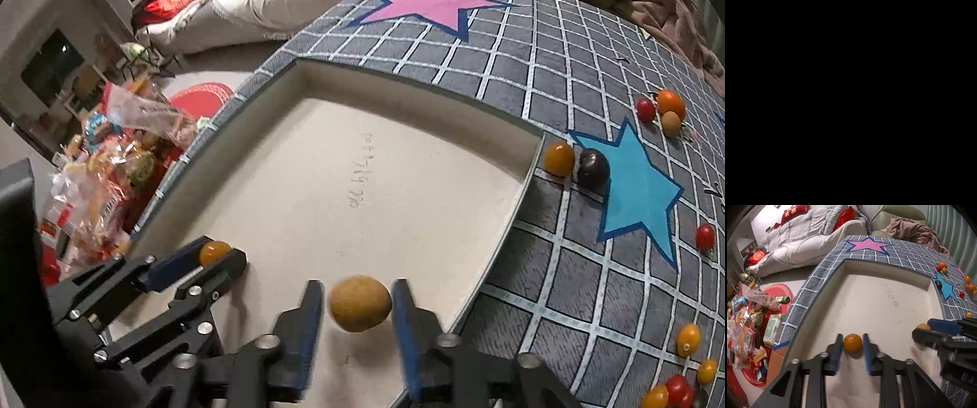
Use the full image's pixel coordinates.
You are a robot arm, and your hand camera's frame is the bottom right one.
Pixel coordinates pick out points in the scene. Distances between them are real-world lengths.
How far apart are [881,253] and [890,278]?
0.488ft

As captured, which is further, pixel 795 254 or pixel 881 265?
pixel 795 254

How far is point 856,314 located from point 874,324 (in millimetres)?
33

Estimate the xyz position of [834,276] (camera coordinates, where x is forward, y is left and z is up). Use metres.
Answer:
(0.166, 0.034, 0.065)

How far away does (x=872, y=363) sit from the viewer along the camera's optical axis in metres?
0.072

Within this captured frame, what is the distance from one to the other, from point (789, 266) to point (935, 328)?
5.033ft

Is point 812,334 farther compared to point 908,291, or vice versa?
point 908,291

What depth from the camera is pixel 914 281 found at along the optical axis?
17.7 cm

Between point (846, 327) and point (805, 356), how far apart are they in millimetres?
77

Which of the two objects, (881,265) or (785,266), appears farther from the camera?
(785,266)

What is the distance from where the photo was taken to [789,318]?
0.152m

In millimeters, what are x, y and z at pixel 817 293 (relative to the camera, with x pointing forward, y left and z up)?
(144, 57, 29)

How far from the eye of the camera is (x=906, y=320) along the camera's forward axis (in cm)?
14.0

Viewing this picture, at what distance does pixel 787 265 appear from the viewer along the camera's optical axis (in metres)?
1.019

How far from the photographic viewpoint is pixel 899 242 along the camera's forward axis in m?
0.362

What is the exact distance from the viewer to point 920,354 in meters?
0.108

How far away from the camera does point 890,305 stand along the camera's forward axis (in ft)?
0.516
